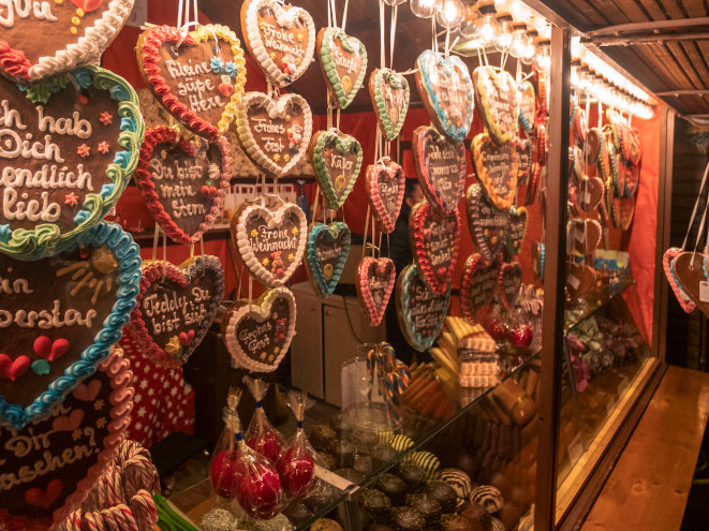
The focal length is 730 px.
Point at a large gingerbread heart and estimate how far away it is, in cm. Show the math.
Pixel: (194, 74)
Opposite edges: (153, 27), (232, 120)
Size in pixels = √((232 - 153)² + (120 - 27)²) = 122 px
Physical size ≈ 17.8 cm
Distance = focal length × physical size / size in pixels = 730 × 17.8 / 122 = 106.5 cm
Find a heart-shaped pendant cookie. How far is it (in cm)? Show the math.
Pixel: (183, 181)
Opposite edges: (172, 128), (195, 241)
Size in pixels = √((195 - 172)² + (241 - 128)²) = 115 px
Physical size ≈ 17.1 cm
Distance = focal length × physical size / size in pixels = 730 × 17.1 / 115 = 108.5 cm
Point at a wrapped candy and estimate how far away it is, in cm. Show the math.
Pixel: (297, 454)
Opposite edges: (296, 498), (298, 392)
Size in pixels = √((298 - 296)² + (498 - 392)²) = 106 px
Physical size ≈ 18.5 cm
Distance = focal length × physical size / size in pixels = 730 × 18.5 / 106 = 127.4 cm
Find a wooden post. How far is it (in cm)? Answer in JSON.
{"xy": [554, 300], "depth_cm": 176.5}
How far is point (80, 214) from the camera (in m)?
0.87
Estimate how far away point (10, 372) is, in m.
0.83
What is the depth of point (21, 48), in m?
0.83
